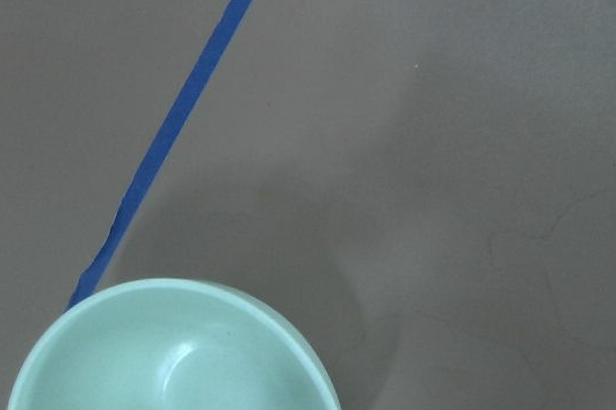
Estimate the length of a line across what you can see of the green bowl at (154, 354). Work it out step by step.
True size ≈ 10.8 cm
Edges: (28, 356), (316, 356)
Size in pixels = 316 - 28 = 288 px
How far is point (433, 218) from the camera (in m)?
0.236
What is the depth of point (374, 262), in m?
0.240
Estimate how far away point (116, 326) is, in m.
0.219
